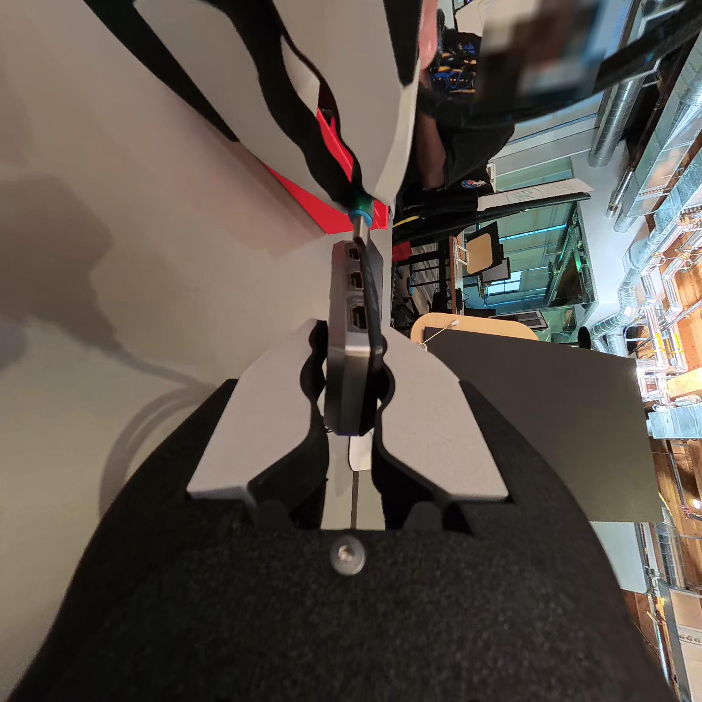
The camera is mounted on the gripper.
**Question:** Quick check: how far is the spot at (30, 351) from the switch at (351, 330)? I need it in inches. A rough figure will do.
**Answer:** Roughly 8 inches

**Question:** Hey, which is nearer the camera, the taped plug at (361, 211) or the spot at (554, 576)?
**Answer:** The spot at (554, 576)

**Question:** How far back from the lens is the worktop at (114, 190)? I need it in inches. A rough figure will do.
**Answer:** Roughly 8 inches

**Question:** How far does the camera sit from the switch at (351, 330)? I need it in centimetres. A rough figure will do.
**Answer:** Roughly 9 centimetres

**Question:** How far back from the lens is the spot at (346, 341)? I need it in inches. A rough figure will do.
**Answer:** Roughly 3 inches

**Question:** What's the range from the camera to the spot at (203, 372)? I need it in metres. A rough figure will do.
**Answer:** Roughly 0.27 metres

